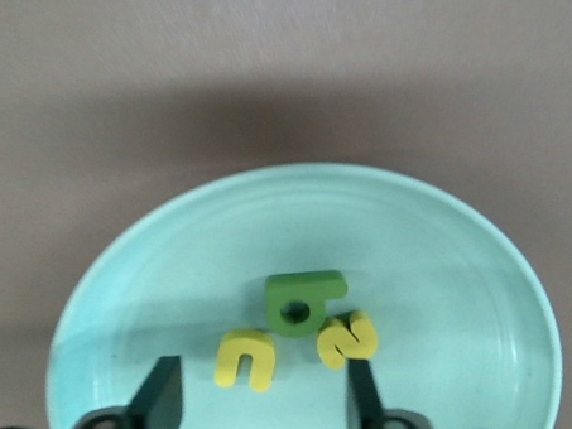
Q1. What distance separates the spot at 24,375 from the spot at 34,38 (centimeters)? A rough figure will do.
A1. ~14 centimeters

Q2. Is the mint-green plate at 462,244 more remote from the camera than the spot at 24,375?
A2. no

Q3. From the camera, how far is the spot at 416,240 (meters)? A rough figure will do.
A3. ~0.19 meters

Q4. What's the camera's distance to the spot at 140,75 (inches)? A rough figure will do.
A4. ~7 inches

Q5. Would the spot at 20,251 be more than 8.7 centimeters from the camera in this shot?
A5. yes

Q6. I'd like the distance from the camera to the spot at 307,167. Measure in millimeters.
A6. ~169 millimeters

